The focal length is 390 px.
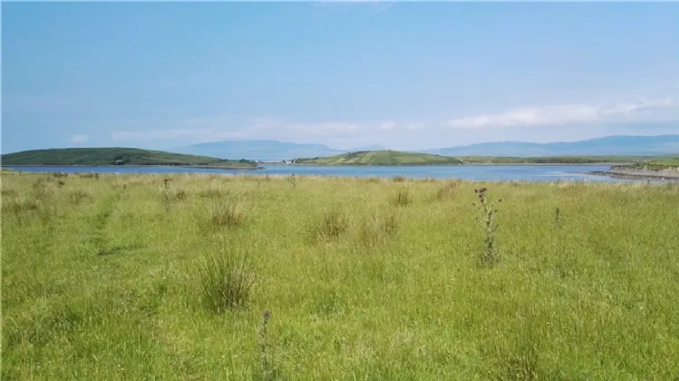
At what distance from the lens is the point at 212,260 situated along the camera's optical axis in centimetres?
501

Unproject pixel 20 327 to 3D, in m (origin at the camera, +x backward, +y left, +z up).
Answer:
(-4.04, 3.33, -1.42)

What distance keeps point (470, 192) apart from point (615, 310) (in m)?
12.8

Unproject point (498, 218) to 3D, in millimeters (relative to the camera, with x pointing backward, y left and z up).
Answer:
(-9969, -4078, -711)

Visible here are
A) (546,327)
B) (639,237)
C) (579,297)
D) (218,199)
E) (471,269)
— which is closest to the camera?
(546,327)

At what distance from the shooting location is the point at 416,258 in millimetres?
6332

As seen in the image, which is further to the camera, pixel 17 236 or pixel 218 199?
pixel 218 199

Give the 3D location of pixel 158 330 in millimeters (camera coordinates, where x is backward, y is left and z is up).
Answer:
(-4039, 1889, -1459)

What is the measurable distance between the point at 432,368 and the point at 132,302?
367 centimetres

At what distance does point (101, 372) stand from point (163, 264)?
3296 millimetres

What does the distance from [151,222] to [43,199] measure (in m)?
7.88

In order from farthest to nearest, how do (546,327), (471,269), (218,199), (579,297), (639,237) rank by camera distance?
(218,199), (639,237), (471,269), (579,297), (546,327)

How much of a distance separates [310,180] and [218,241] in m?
20.0

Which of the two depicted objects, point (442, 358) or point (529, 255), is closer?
point (442, 358)

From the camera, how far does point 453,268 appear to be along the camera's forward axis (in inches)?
227

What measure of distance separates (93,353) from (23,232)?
7.81 m

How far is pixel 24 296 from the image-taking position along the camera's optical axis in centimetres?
504

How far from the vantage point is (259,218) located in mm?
10883

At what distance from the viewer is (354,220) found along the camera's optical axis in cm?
927

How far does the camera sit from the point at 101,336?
3863 millimetres

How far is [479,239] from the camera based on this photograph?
24.3ft

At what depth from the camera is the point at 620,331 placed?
3.61m
